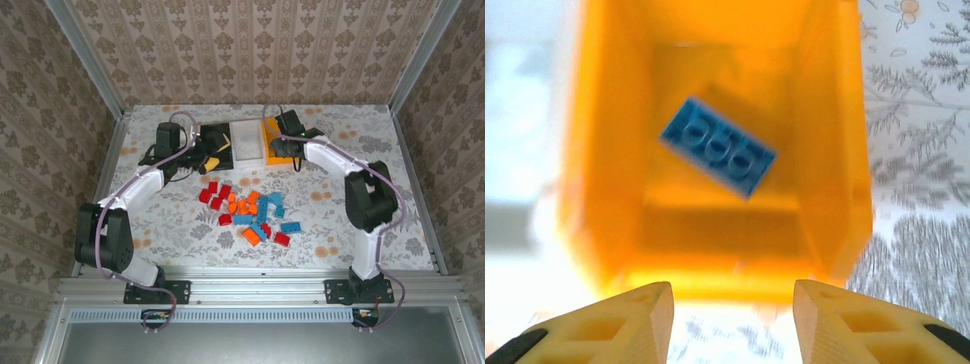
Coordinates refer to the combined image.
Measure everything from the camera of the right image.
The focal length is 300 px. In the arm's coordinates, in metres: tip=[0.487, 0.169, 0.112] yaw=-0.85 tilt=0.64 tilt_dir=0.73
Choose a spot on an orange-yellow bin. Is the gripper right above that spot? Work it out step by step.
Orange-yellow bin: pixel (841, 152)
Going straight down, the gripper lands at: (733, 276)
Error right in the image ≈ 0.048 m
Error up in the image ≈ 0.053 m
Image right, in the arm's axes = (cos(yaw), sin(yaw)) = (cos(-0.85), sin(-0.85)) = (0.660, -0.751)
Image up, in the arm's axes = (-sin(yaw), cos(yaw)) = (0.751, 0.660)
Move = error right × image right + error up × image up = 0.048 × (0.660, -0.751) + 0.053 × (0.751, 0.660) = (0.071, -0.001) m
Target = tip + move = (0.487, 0.169) + (0.071, -0.001) = (0.558, 0.168) m
Length of the move = √(0.071² + (-0.001)²) = 0.071 m
Lined up (within 0.02 m)? 0.071 ≥ 0.02, so no
